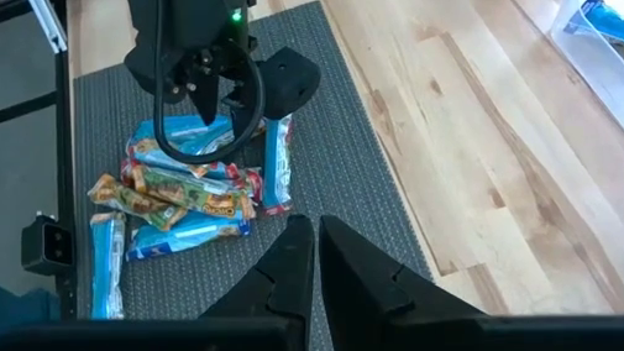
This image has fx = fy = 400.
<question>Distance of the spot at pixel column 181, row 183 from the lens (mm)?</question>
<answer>around 402 mm</answer>
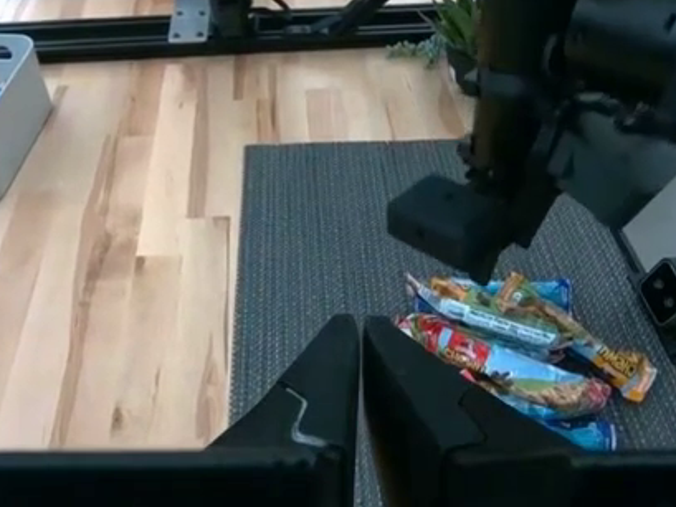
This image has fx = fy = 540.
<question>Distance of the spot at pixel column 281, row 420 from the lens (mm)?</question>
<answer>around 64 mm</answer>
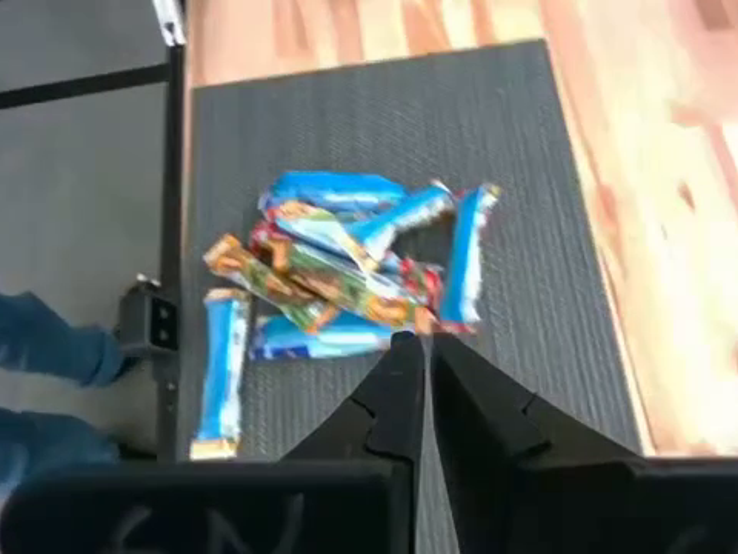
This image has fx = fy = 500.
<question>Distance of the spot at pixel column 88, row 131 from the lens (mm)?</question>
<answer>around 1581 mm</answer>
